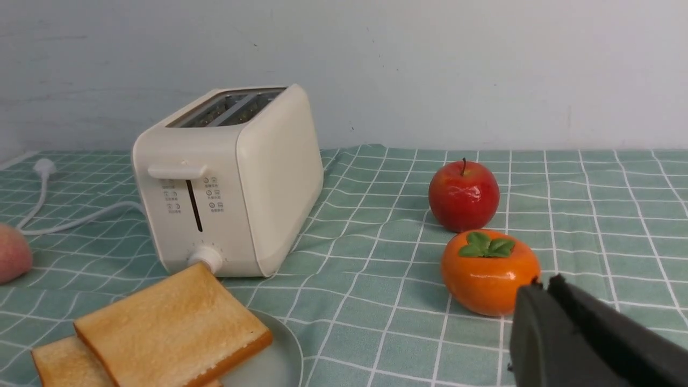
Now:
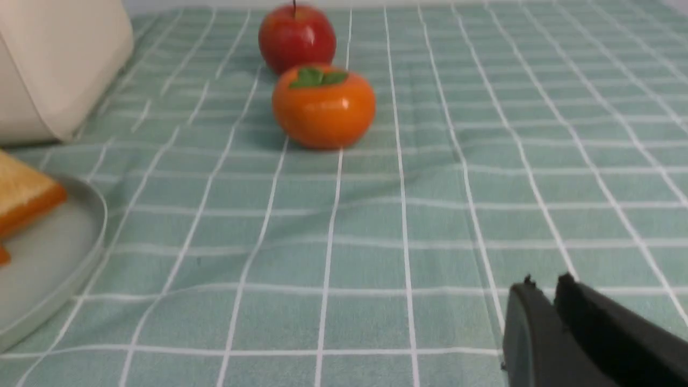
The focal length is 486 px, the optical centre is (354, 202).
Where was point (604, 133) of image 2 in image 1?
out of view
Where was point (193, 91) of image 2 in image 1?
[368, 234]
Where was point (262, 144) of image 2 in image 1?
[429, 301]
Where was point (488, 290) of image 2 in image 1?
out of view
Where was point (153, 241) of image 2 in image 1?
out of view
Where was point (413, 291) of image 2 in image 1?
out of view
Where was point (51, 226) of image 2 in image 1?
[258, 362]
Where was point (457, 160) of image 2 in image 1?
hidden
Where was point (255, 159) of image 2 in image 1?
[422, 317]
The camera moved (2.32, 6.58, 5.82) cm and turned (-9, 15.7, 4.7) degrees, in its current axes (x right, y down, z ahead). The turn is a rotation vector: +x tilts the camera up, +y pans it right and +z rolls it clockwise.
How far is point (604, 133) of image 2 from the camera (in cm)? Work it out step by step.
Match in image 1: out of view, so can't triangulate
Depth ≈ 38.2 cm
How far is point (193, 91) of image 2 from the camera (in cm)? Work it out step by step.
Match in image 1: (368, 234)
Lens distortion: small
Without the rotation = (368, 234) rotated by (9, -15.7, -4.7) degrees = (232, 161)
Parallax in y = 161 - 91 = 70 px
Pixels from centre = 161 - 202 = -41 px
Depth = (focal length * move down - pixels from centre * move ahead) / parallax = (486 * 6.58 - (-41) * 5.82) / 70 = (3197.88 - (-238.62)) / 70 = 3436.5 / 70 = 49.1 cm
